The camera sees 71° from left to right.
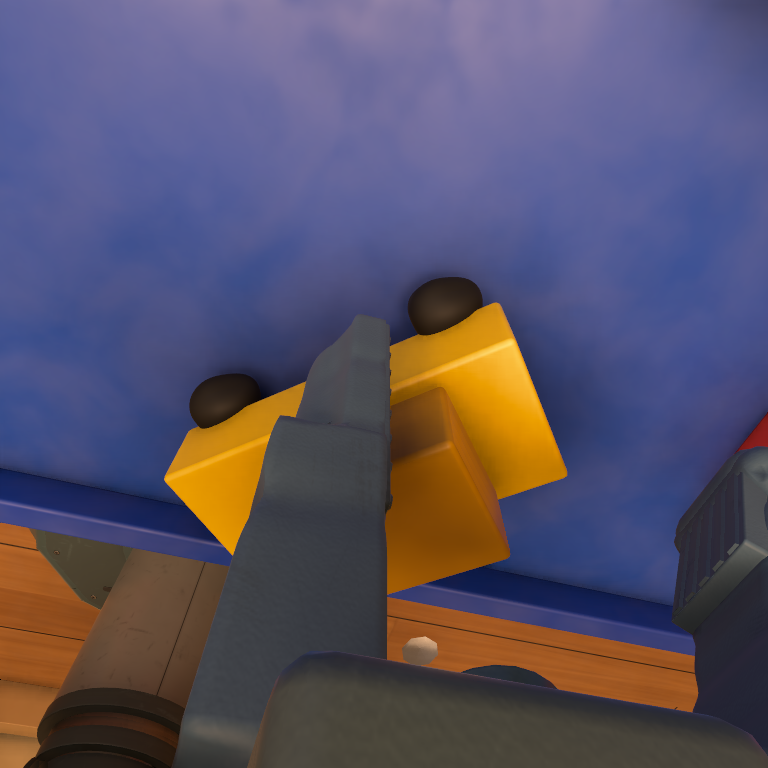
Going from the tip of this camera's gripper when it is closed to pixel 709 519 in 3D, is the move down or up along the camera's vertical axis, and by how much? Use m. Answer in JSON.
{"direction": "down", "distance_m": 0.037}

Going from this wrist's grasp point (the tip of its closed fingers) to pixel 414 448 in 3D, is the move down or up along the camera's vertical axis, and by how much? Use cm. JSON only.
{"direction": "down", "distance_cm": 2.1}

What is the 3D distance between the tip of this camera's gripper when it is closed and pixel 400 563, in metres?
0.061

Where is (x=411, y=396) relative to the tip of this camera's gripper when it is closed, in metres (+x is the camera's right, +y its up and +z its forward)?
(0.011, -0.007, 0.019)

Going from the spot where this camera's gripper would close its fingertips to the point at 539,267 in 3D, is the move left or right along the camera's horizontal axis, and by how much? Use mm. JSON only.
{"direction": "right", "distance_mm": 59}

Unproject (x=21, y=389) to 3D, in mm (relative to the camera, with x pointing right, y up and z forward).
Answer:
(-154, -2, 229)

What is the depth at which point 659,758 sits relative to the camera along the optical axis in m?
0.030

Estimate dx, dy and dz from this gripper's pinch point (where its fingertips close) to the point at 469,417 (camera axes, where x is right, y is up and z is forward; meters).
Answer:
(0.029, -0.014, 0.023)

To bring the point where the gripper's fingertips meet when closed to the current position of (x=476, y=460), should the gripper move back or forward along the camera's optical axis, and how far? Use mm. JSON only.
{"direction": "forward", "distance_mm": 20}

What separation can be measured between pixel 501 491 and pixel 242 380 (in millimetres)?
106

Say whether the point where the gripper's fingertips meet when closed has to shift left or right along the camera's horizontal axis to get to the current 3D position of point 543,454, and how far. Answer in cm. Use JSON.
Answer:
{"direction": "right", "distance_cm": 5.6}

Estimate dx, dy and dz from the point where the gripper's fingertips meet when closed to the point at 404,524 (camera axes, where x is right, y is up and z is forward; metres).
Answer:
(0.008, -0.044, 0.006)

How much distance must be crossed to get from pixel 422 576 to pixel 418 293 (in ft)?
0.305

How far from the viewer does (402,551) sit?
0.535 feet

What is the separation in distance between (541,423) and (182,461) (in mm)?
125

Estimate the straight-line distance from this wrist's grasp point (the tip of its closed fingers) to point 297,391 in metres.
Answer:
0.055

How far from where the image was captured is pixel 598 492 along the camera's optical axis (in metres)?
0.257

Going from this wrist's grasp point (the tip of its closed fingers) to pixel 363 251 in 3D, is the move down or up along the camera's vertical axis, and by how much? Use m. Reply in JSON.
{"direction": "up", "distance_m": 0.045}

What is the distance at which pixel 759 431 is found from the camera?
0.759 feet

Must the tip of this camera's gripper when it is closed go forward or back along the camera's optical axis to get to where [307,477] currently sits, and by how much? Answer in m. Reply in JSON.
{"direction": "back", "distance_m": 0.068}
